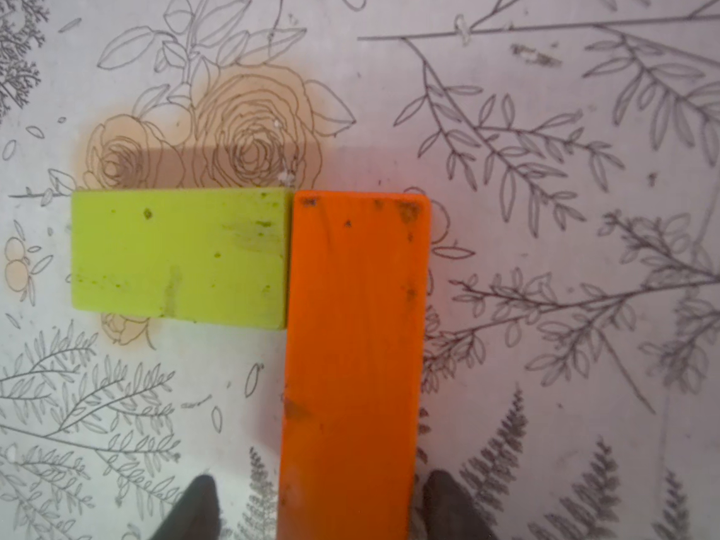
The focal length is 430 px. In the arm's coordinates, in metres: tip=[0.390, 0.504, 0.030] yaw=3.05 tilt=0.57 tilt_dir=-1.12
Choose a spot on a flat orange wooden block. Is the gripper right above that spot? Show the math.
Flat orange wooden block: at (349, 382)
Where the gripper would land: (321, 503)
Error right in the picture ≈ 0.009 m
Error up in the picture ≈ 0.027 m
Picture right, in the arm's axes = (cos(yaw), sin(yaw)) = (cos(3.05), sin(3.05)) = (-0.996, 0.091)
Picture up, in the arm's axes = (-sin(yaw), cos(yaw)) = (-0.091, -0.996)
Move = error right × picture right + error up × picture up = 0.009 × (-0.996, 0.091) + 0.027 × (-0.091, -0.996) = (-0.011, -0.026) m
Goal = tip + move = (0.390, 0.504) + (-0.011, -0.026) = (0.379, 0.478) m
Distance to move = √((-0.011)² + (-0.026)²) = 0.028 m
Lined up (within 0.02 m)? 0.028 ≥ 0.02, so no
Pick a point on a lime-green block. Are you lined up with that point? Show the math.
Lime-green block: at (181, 256)
Where the gripper would land: (321, 503)
Error right in the picture ≈ -0.034 m
Error up in the picture ≈ 0.051 m
Picture right, in the arm's axes = (cos(yaw), sin(yaw)) = (cos(3.05), sin(3.05)) = (-0.996, 0.091)
Picture up, in the arm's axes = (-sin(yaw), cos(yaw)) = (-0.091, -0.996)
Move = error right × picture right + error up × picture up = -0.034 × (-0.996, 0.091) + 0.051 × (-0.091, -0.996) = (0.029, -0.054) m
Goal = tip + move = (0.390, 0.504) + (0.029, -0.054) = (0.419, 0.450) m
Distance to move = √(0.029² + (-0.054)²) = 0.061 m
Lined up (within 0.02 m)? 0.061 ≥ 0.02, so no
